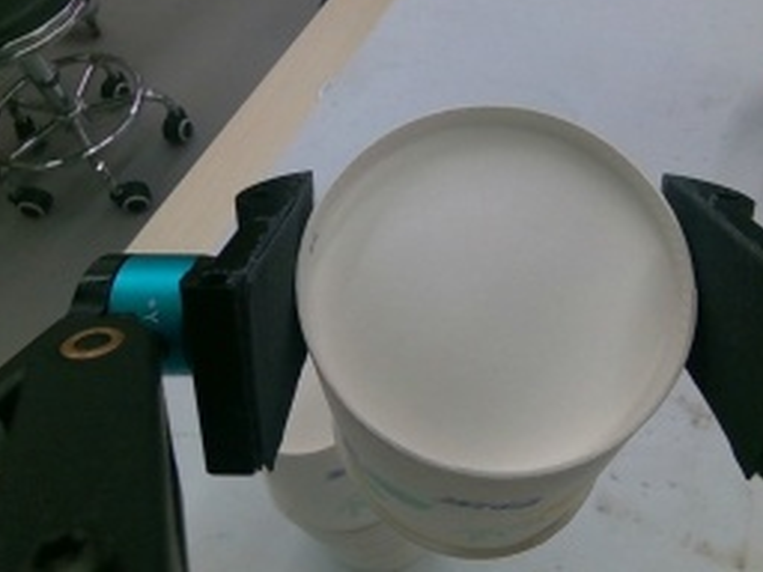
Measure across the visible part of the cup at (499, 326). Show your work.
Actual size ≈ 4.6 cm
Edge pixels: (320, 378), (689, 272)
Size in pixels = √((689 − 320)² + (378 − 272)²) = 384 px
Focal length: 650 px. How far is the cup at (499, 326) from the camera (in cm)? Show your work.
Depth = focal length × actual size / size in pixels = 650 × 4.6 / 384 = 7.8 cm
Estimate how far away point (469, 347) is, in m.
0.075
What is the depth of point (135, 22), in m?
1.631
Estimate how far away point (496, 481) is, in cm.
6.8
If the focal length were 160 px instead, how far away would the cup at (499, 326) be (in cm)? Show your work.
Depth = focal length × actual size / size in pixels = 160 × 4.6 / 384 = 1.9 cm
